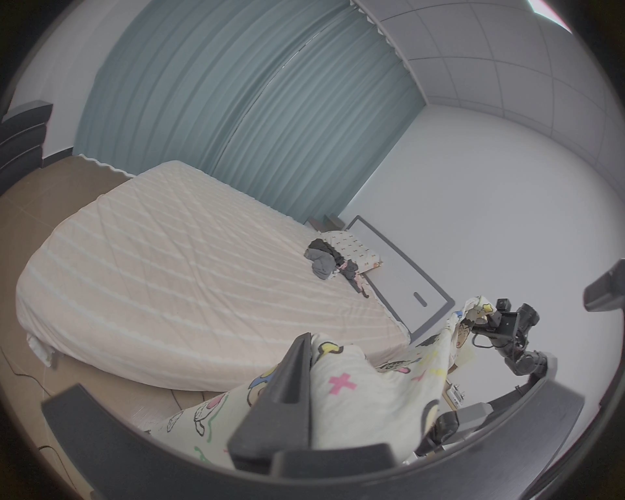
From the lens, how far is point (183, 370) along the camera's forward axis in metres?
0.264

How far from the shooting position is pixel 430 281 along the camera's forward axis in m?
1.211

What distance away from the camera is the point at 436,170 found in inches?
56.93

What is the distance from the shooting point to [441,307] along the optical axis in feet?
3.523

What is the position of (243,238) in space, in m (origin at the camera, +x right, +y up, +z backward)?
(-0.360, 0.060, -0.863)

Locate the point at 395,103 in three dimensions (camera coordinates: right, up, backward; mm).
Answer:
(1079, 1890, -1600)

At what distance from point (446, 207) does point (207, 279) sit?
6.100 ft

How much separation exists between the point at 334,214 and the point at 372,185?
0.657m

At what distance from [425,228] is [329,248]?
3.140 feet

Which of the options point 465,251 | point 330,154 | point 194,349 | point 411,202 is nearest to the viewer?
point 194,349

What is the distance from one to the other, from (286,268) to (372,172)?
6.551 ft

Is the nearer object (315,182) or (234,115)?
(234,115)

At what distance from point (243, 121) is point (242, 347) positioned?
69.01 inches

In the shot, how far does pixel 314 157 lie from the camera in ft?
5.780

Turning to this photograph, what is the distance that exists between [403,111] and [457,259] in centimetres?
204.5

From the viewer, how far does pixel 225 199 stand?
3.555ft

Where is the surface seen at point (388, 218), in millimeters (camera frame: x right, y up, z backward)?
(859, 339, -1755)

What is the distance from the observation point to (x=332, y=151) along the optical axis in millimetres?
1790

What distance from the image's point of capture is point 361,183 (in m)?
2.217

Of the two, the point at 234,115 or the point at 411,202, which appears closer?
the point at 234,115

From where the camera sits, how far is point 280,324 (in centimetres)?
54.9

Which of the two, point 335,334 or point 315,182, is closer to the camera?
point 335,334

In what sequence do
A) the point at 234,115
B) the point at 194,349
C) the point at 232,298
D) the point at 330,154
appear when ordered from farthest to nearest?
the point at 330,154 > the point at 234,115 > the point at 232,298 > the point at 194,349
